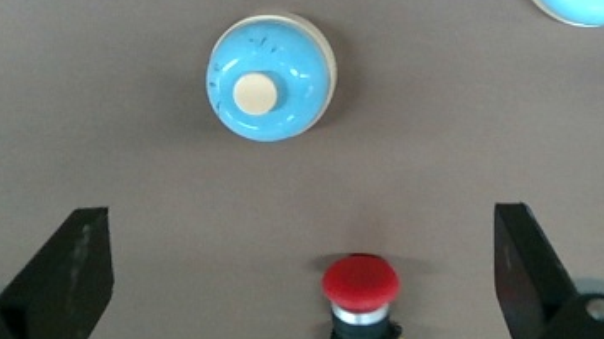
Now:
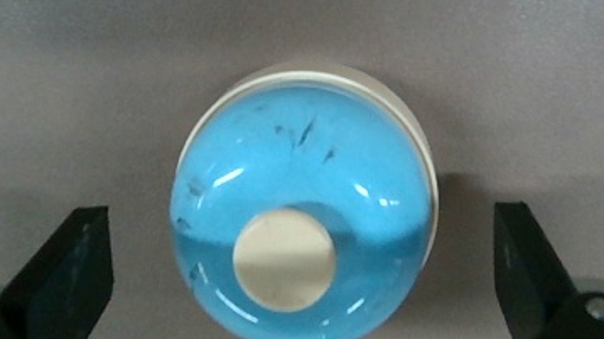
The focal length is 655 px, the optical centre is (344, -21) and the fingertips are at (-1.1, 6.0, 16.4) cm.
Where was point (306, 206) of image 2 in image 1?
[264, 72]
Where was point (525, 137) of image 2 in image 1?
[378, 44]
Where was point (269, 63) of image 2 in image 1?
[246, 9]
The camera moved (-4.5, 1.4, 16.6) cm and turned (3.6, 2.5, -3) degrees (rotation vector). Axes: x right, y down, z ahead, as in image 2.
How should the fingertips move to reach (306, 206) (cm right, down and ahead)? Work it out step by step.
Same point in image 1: (264, 72)
Lens distortion: small
With the camera's turn undone = (264, 72) rotated by (-3.6, -2.5, 3) degrees = (228, 110)
Shift in y = 110 - 206 = -96 px
Pixels from centre = 110 - (-21) = 131 px
Depth = (focal length * move down - pixels from centre * move ahead) / shift = (655 * 1.4 - 131 * 16.6) / (-96) = (917 - 2174.6) / (-96) = -1257.6 / (-96) = 13.1 cm
Right of the camera = (x - centre x) * depth / focal length = (306 - 344) * 13.1 / 655 = -0.8 cm
Down from the camera = (y - centre y) * depth / focal length = (206 - (-21)) * 13.1 / 655 = 4.5 cm
From the fingertips = (right, down, depth) - fingertips = (-0.8, 4.5, 13.1) - (-1.1, 6.0, 16.4) = (0.3, -1.5, -3.3) cm
Between the fingers? no
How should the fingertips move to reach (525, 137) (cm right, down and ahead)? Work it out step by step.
Same point in image 1: (378, 44)
Lens distortion: small
With the camera's turn undone = (378, 44) rotated by (-3.6, -2.5, 3) degrees = (345, 87)
Shift in x = 345 - 525 = -180 px
Pixels from centre = 345 - 344 = 1 px
Depth = (focal length * move right - pixels from centre * move ahead) / shift = (655 * (-4.5) - 1 * 16.6) / (-180) = (-2947.5 - 16.6) / (-180) = -2964.1 / (-180) = 16.5 cm
Right of the camera = (x - centre x) * depth / focal length = (525 - 344) * 16.5 / 655 = 4.6 cm
Down from the camera = (y - centre y) * depth / focal length = (137 - (-21)) * 16.5 / 655 = 4.0 cm
From the fingertips = (right, down, depth) - fingertips = (4.6, 4.0, 16.5) - (-1.1, 6.0, 16.4) = (5.7, -2.0, 0.1) cm
Between the fingers? no
